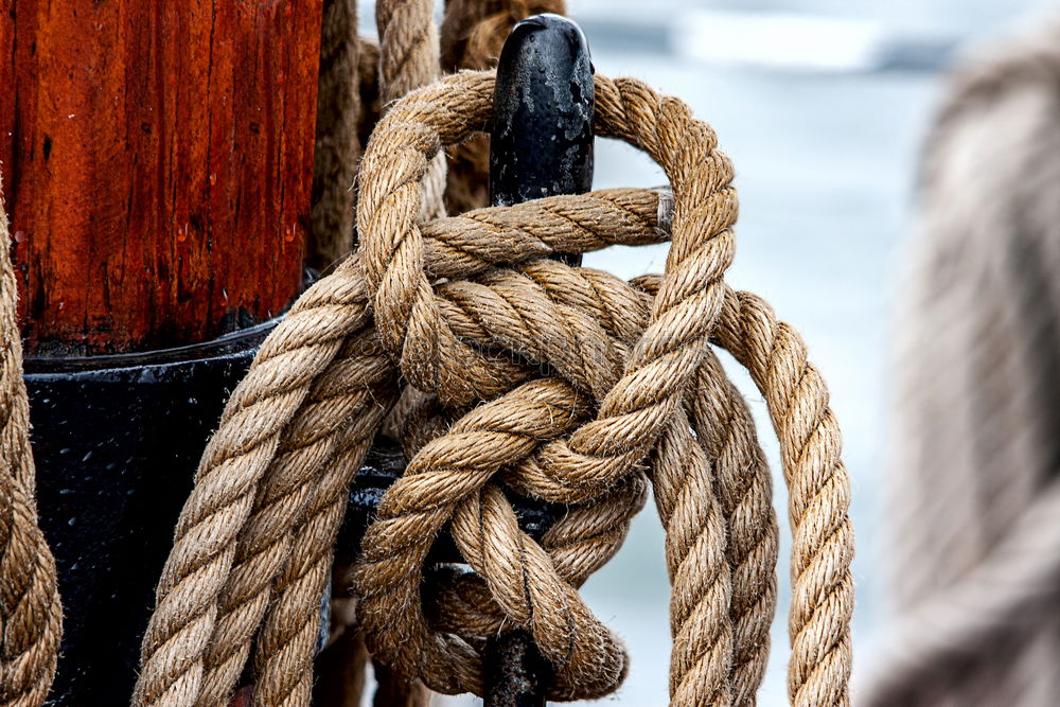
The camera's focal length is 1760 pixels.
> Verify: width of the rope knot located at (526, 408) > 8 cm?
yes
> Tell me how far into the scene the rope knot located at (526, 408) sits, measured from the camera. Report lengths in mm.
793 mm
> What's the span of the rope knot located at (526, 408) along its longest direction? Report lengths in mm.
280 mm
